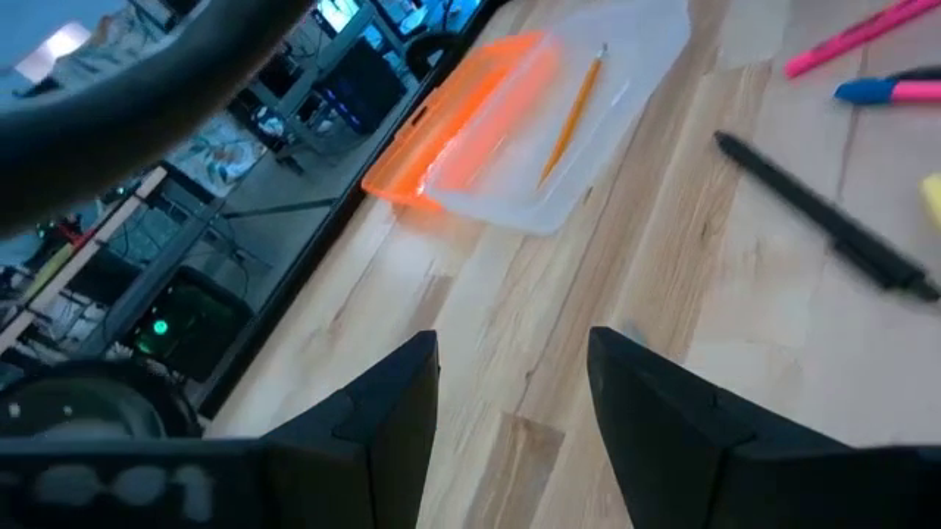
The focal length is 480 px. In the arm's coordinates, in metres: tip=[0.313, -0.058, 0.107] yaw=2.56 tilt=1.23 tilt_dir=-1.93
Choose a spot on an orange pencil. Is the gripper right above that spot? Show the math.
Orange pencil: pixel (590, 81)
Going straight down, the gripper lands at: (671, 520)
Offset right in the image ≈ 0.039 m (as if seen from straight overhead; perspective puts the point's pixel left of the landing spot)
Offset up in the image ≈ 0.328 m
Image right, in the arm's axes = (cos(yaw), sin(yaw)) = (cos(2.56), sin(2.56)) = (-0.836, 0.549)
Image up, in the arm's axes = (-sin(yaw), cos(yaw)) = (-0.549, -0.836)
Move = offset right × image right + offset up × image up = 0.039 × (-0.836, 0.549) + 0.328 × (-0.549, -0.836) = (-0.213, -0.253) m
Target = tip + move = (0.313, -0.058) + (-0.213, -0.253) = (0.100, -0.311) m
Distance to move = √((-0.213)² + (-0.253)²) = 0.331 m
Lined up (within 0.02 m)? 0.331 ≥ 0.02, so no
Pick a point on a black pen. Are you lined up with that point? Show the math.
Black pen: pixel (863, 250)
Going straight down, the gripper lands at: (671, 520)
Offset right in the image ≈ 0.106 m
Offset up in the image ≈ 0.078 m
Image right, in the arm's axes = (cos(yaw), sin(yaw)) = (cos(2.56), sin(2.56)) = (-0.836, 0.549)
Image up, in the arm's axes = (-sin(yaw), cos(yaw)) = (-0.549, -0.836)
Move = offset right × image right + offset up × image up = 0.106 × (-0.836, 0.549) + 0.078 × (-0.549, -0.836) = (-0.131, -0.007) m
Target = tip + move = (0.313, -0.058) + (-0.131, -0.007) = (0.182, -0.065) m
Distance to move = √((-0.131)² + (-0.007)²) = 0.131 m
Lined up (within 0.02 m)? 0.131 ≥ 0.02, so no
